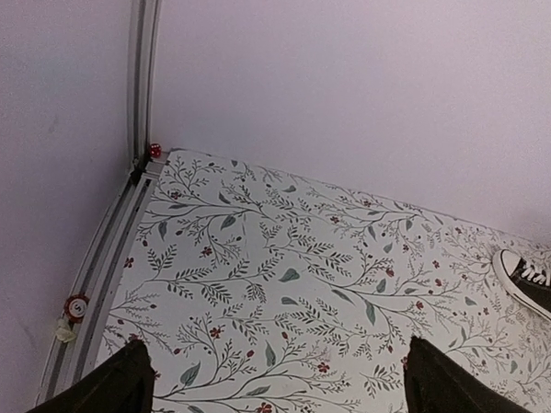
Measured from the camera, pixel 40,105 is 213 millimeters away.
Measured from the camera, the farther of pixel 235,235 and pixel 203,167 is pixel 203,167.
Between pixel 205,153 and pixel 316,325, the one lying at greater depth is pixel 205,153.
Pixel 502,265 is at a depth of 562 millimeters.
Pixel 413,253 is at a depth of 522 millimeters.
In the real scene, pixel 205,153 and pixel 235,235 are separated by 178 millimeters, point to point.
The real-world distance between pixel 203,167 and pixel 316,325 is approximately 309 millimeters.
